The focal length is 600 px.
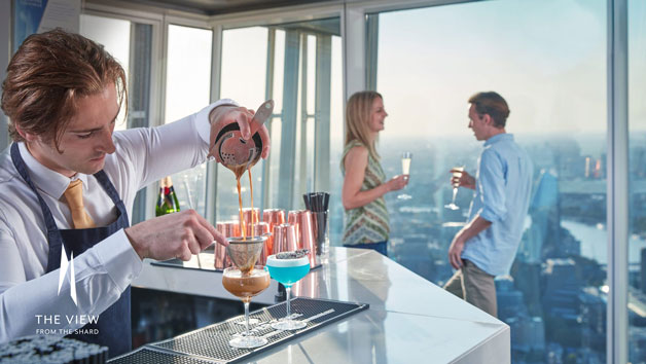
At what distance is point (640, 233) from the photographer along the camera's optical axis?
12.2 ft

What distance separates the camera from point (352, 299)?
2.06 metres

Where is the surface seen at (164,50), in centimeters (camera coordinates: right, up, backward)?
(-131, 108, -496)

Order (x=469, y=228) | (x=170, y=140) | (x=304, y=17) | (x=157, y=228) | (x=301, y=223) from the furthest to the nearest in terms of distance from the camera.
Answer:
(x=304, y=17) → (x=469, y=228) → (x=301, y=223) → (x=170, y=140) → (x=157, y=228)

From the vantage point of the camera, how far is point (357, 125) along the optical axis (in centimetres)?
377

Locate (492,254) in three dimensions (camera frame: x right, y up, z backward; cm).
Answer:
(100, -43, -357)

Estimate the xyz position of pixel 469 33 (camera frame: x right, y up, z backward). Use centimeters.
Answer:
(101, 102, -416)

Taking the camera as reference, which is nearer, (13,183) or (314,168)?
(13,183)

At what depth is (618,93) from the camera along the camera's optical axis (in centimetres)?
376

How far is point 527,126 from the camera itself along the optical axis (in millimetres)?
4012

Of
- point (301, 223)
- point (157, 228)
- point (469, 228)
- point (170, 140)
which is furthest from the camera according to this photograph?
point (469, 228)

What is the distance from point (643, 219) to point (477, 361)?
2.64 metres

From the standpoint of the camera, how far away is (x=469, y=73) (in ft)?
13.6

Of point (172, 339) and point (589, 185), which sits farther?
point (589, 185)

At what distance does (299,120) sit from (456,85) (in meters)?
1.31

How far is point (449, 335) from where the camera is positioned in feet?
5.48

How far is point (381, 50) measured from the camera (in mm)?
4477

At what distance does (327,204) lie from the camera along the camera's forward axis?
8.86ft

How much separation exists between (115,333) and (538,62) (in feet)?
10.6

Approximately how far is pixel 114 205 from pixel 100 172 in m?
0.11

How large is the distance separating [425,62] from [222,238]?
3216 mm

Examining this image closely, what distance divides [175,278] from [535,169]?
253 cm

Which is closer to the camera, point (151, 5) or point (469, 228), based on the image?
point (469, 228)
